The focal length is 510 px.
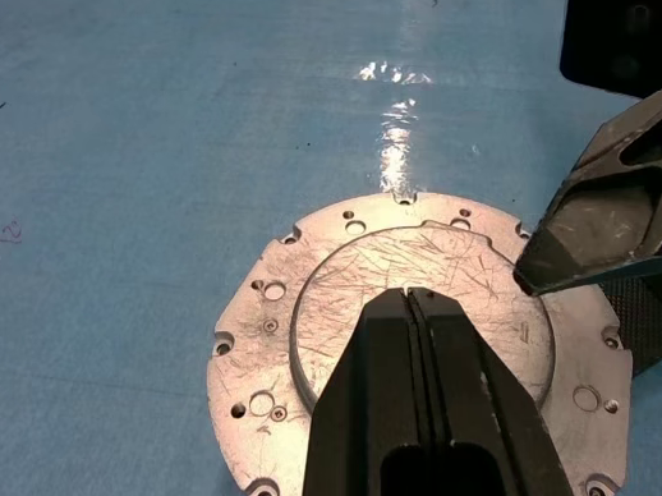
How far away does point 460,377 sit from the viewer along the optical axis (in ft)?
0.23

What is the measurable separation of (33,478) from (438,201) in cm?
13.8

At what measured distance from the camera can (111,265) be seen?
19.0 cm

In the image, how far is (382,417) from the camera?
2.53 inches

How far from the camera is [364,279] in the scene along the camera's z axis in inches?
4.67

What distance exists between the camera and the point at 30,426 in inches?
6.16

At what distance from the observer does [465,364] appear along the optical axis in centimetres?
7.1

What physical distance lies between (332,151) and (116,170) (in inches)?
3.60

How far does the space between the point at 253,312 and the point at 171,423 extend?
60 millimetres

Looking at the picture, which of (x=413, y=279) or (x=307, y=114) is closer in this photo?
(x=413, y=279)

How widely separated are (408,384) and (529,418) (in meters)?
0.02

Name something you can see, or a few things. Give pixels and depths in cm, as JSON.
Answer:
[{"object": "lid", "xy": [335, 312], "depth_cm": 11.4}]

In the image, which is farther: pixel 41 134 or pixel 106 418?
pixel 41 134

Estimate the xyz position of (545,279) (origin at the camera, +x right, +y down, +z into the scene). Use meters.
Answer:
(0.042, 0.006, 0.098)

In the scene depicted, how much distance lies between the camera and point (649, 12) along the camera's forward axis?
0.403 ft

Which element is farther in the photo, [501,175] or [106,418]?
[501,175]

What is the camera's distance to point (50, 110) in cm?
23.9

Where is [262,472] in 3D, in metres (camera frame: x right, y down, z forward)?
(-0.014, 0.045, 0.103)
